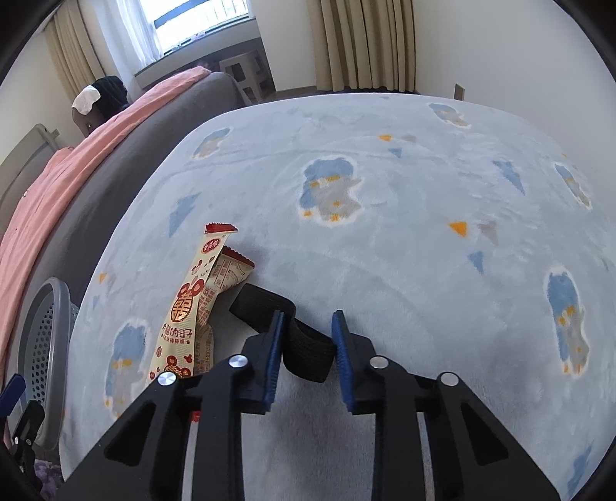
**Work out how far the point at <106, 293> is from the camera's viewpoint. Give it in metres. Answer in JSON.**
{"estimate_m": 0.171}

**What depth would a depth sensor at the camera report for the pale blue carpet near <404, 269> in metres? Answer in JSON.**
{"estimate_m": 0.137}

**How far from the camera would you say the point at <499, 339> is in metres? Answer in JSON.**
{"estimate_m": 0.099}

